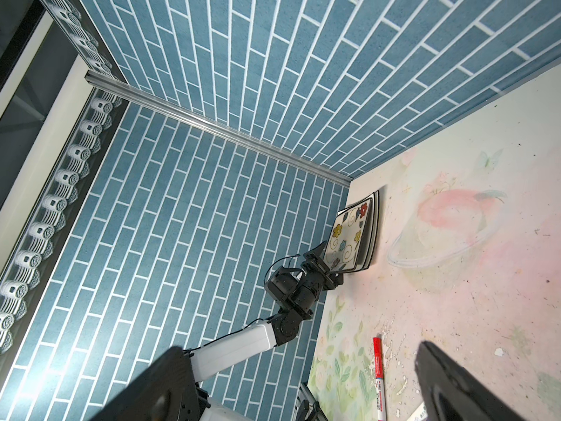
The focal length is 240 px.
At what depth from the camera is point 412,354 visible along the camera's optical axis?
421mm

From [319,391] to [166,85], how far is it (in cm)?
99.0

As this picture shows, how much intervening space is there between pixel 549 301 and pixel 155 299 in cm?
89.4

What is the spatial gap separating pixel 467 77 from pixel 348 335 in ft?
2.034

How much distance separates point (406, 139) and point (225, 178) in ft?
1.955

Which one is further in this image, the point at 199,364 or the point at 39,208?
the point at 39,208

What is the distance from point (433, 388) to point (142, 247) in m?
0.861

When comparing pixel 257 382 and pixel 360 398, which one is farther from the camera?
pixel 257 382

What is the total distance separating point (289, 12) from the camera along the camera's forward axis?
43.7cm

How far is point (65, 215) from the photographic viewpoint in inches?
29.66

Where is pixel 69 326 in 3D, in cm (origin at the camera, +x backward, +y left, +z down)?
(-70.9, 60.0, 31.1)

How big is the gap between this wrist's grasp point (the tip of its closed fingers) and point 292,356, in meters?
0.855

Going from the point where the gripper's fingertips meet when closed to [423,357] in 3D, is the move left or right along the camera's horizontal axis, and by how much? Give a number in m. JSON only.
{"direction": "right", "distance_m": 0.046}

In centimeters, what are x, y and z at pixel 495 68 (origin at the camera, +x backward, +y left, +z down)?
(-39.9, -37.9, -23.3)

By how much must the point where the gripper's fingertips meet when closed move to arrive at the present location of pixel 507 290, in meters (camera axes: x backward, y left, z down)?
(-0.215, -0.315, 0.051)

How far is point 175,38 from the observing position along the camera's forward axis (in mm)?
581

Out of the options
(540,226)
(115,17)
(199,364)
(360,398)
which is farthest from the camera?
(115,17)

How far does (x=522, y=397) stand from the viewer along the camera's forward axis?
10.08 inches

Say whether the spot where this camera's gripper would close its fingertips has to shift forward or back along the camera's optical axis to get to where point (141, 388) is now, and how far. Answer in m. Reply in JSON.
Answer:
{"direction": "back", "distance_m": 0.018}

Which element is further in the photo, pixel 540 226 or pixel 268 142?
pixel 268 142

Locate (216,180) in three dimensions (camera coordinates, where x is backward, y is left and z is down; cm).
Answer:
(-86.8, 22.2, -9.7)

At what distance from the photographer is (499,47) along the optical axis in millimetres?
369

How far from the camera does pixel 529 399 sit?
0.250 m

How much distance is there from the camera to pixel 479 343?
320 millimetres

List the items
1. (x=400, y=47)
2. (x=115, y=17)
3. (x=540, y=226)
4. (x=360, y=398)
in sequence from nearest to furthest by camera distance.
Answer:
1. (x=540, y=226)
2. (x=400, y=47)
3. (x=360, y=398)
4. (x=115, y=17)

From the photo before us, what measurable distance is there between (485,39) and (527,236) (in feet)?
0.970

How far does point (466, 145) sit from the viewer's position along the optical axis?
44.9 centimetres
